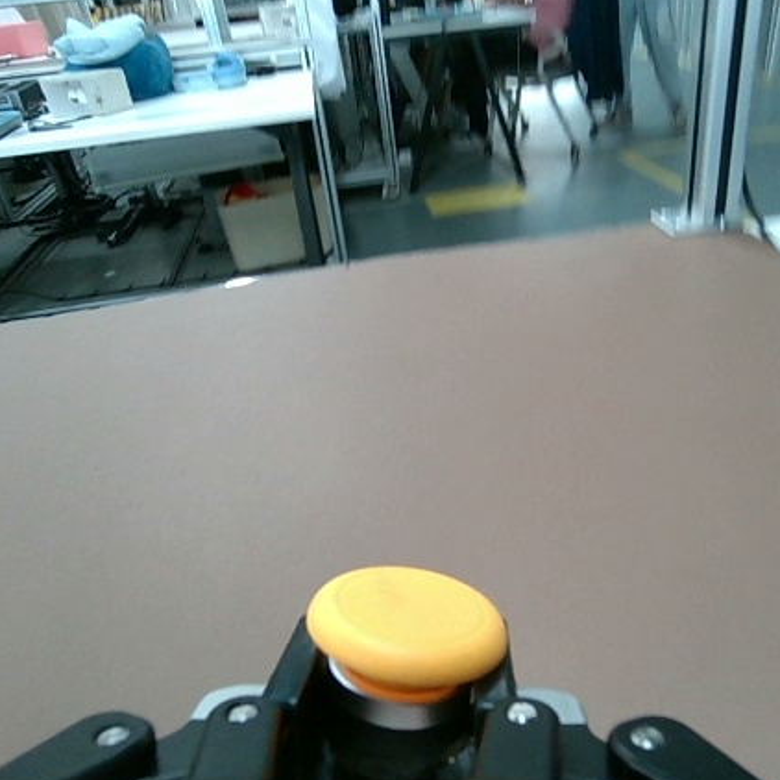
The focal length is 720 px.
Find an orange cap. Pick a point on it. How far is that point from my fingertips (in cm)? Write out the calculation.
Where the fingertips would meet: pixel (400, 685), depth ≈ 16.4 cm
Orange cap: pixel (409, 633), depth ≈ 12.6 cm
Forward = object depth - fingertip depth = 12.6 - 16.4 = -3.8 cm
Right of the fingertips ≈ 0.4 cm
Down from the fingertips ≈ -2.4 cm
Straight-line distance = √(forward² + right² + down²) = √((-3.8)² + 0.4² + (-2.4)²) = 4.5 cm
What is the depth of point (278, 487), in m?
0.381
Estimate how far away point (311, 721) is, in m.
0.136
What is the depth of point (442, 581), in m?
0.148
